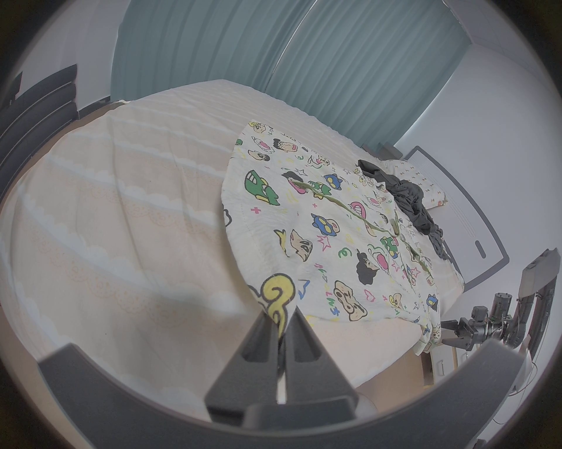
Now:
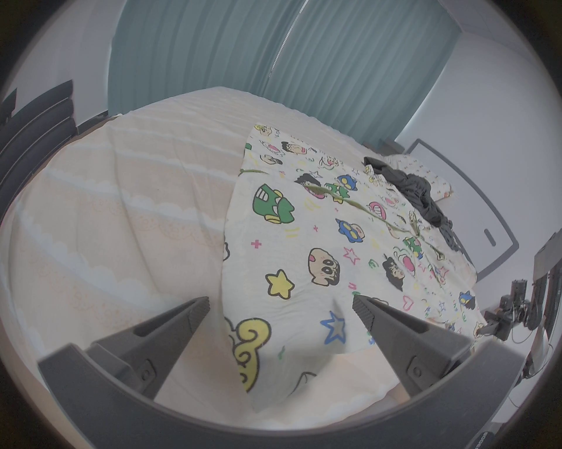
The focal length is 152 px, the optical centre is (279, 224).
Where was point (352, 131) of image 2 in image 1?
[350, 133]
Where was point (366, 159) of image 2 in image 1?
[360, 162]
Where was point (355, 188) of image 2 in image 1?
[339, 188]
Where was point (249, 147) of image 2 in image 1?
[240, 143]
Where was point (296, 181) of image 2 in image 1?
[281, 175]
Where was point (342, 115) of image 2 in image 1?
[342, 116]
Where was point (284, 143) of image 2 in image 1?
[276, 140]
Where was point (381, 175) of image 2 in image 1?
[373, 179]
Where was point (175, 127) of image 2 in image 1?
[171, 120]
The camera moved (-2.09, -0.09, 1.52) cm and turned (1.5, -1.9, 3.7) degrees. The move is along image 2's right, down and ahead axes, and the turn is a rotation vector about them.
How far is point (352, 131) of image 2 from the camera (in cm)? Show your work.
Same point in image 1: (350, 133)
Lens distortion: too large to triangulate
Depth ≈ 142.8 cm
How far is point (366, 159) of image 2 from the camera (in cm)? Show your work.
Same point in image 1: (360, 162)
Lens distortion: too large to triangulate
Depth ≈ 57.9 cm
